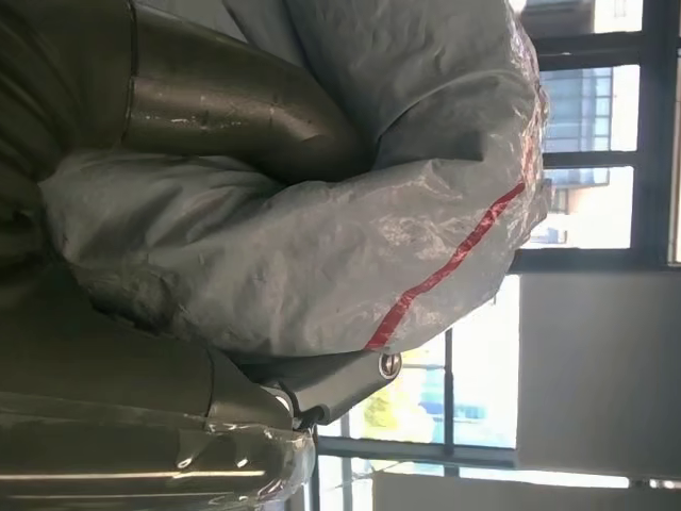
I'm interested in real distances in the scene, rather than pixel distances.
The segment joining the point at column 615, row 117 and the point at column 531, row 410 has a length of 5.3 ft.
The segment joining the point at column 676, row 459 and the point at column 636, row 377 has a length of 1.4 ft.
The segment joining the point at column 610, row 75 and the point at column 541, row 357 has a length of 5.1 ft.
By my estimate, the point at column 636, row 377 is 7.2 ft from the camera.
